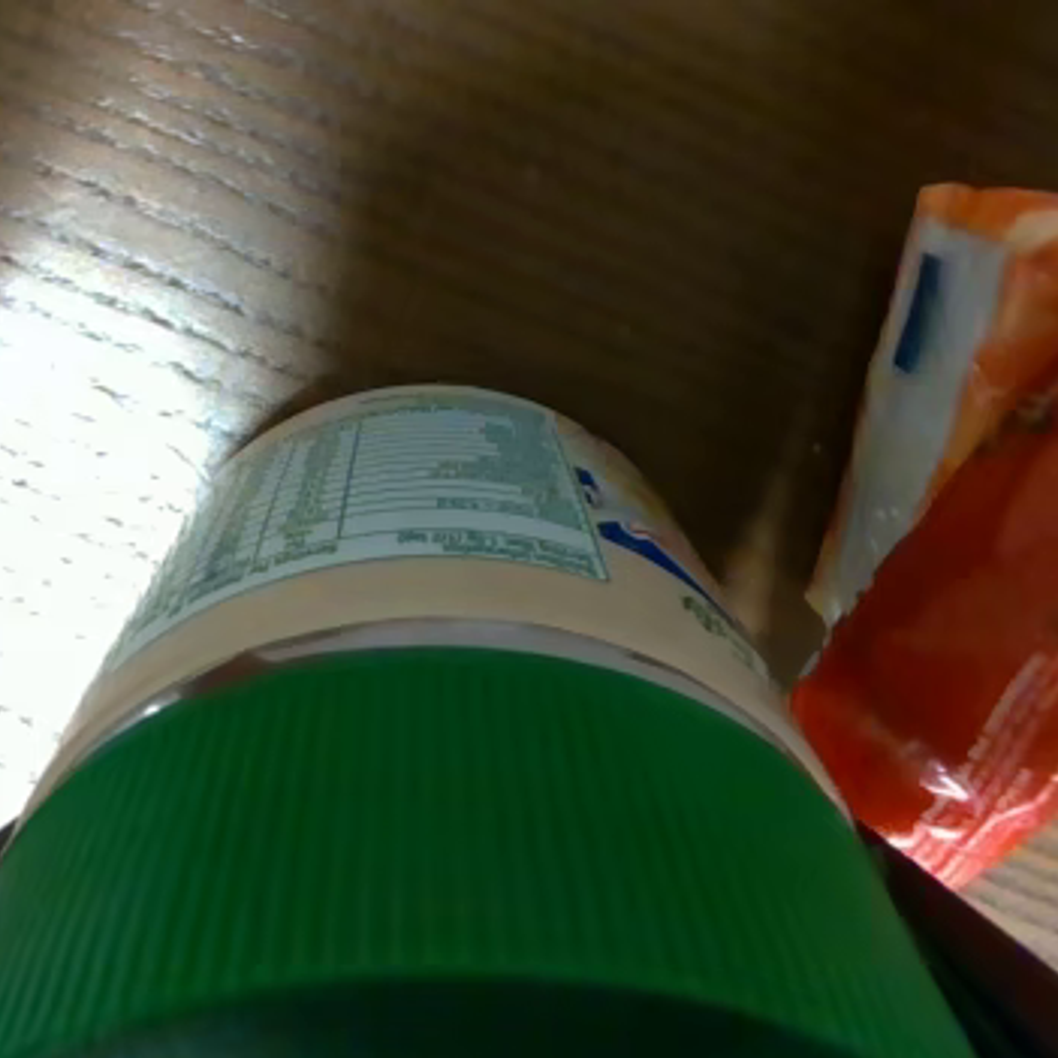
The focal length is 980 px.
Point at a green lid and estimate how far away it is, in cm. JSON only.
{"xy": [399, 818], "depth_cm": 5.5}
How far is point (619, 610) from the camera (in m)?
0.074
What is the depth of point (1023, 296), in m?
0.086
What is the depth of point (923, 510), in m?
0.093
